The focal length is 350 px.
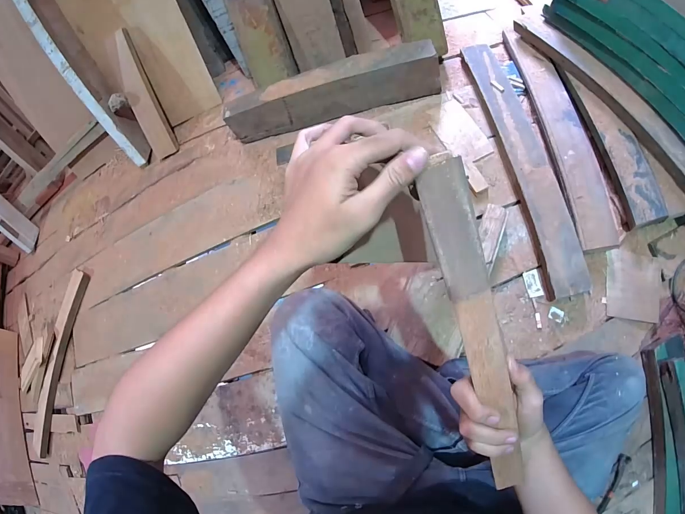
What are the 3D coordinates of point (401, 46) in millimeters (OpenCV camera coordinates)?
(141, -543, 773)

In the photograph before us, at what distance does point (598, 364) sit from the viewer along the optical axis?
1.477 feet

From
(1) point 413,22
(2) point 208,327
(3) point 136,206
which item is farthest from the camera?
(3) point 136,206

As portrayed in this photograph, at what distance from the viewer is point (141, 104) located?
0.918m

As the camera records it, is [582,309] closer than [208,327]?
No

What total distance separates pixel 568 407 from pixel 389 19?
4.075 ft

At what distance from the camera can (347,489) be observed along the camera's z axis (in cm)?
39.8

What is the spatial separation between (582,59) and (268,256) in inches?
36.73

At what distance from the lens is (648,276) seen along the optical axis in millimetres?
571

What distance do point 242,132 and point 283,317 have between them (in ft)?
2.029

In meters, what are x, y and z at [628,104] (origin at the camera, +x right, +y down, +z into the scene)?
(0.679, -0.371, 0.568)

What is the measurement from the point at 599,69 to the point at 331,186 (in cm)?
86.8

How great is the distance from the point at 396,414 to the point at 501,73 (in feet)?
2.950

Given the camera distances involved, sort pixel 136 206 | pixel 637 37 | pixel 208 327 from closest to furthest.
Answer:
pixel 208 327 < pixel 637 37 < pixel 136 206

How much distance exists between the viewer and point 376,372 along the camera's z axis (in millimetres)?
500

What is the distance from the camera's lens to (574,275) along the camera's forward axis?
1.942 ft

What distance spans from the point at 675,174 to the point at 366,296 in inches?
32.16

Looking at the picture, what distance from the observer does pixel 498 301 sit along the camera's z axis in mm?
678

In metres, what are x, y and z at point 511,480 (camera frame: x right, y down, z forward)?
(0.163, 0.229, 0.268)

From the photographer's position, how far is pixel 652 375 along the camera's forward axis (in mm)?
489

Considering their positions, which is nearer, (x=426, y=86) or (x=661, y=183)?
(x=661, y=183)

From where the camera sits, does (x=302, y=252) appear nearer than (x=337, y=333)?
Yes

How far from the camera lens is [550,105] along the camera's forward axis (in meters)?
0.721
